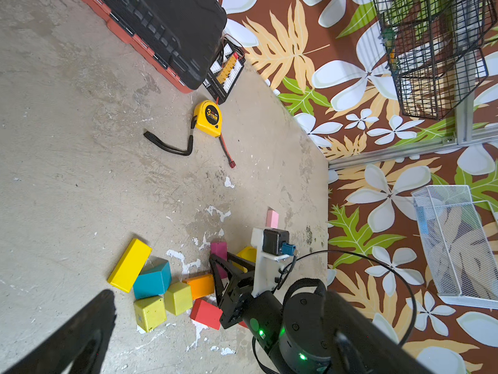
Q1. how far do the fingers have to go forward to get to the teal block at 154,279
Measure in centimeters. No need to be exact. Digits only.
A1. 14

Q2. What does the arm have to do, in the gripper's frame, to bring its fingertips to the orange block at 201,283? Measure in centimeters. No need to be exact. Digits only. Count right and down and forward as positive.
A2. (-2, 20, 18)

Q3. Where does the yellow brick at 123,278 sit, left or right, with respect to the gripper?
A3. left

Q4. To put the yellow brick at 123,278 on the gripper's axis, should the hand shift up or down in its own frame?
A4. down

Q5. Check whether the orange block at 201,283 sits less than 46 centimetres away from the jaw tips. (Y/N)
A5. Y

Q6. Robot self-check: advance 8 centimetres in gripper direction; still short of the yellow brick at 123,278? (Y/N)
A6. Y

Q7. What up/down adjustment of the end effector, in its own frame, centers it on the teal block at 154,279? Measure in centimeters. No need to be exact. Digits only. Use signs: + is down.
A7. 15

